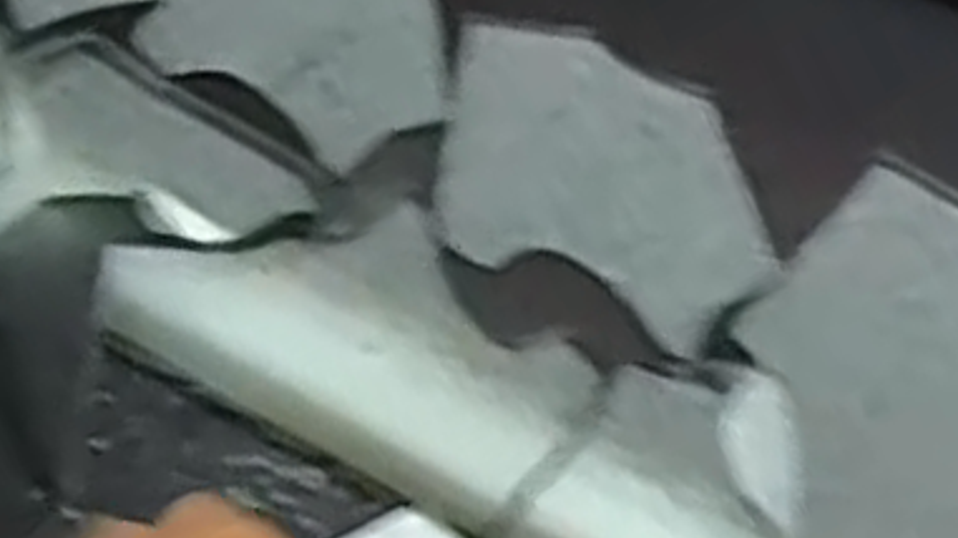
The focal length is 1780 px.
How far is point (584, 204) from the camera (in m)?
0.57
